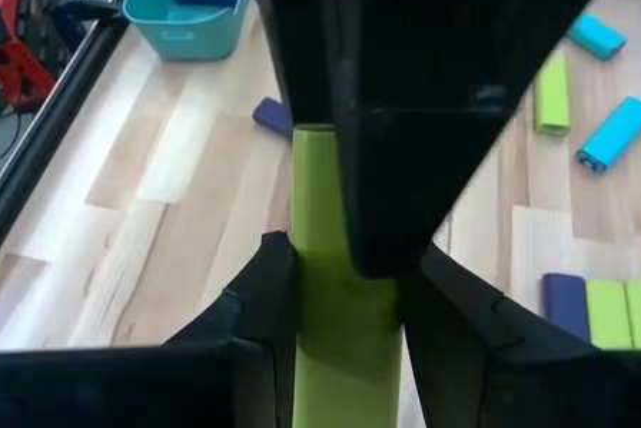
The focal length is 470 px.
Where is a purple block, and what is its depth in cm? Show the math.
Pixel: (563, 287)
Opposite edges: (543, 309), (585, 306)
Size in pixels = √((585 − 543)² + (309 − 306)²) = 42 px
True size ≈ 2.6 cm
Depth = focal length × true size ÷ size in pixels = 470 × 2.6 ÷ 42 = 29.1 cm
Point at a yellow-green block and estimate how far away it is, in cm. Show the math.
Pixel: (608, 307)
Opposite edges: (589, 316), (627, 311)
Size in pixels = √((627 − 589)² + (316 − 311)²) = 38 px
True size ≈ 2.5 cm
Depth = focal length × true size ÷ size in pixels = 470 × 2.5 ÷ 38 = 30.9 cm
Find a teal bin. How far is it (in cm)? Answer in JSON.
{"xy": [191, 33], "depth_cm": 43.1}
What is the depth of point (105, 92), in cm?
46.2
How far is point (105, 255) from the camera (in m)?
0.372
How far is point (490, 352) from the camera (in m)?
0.060
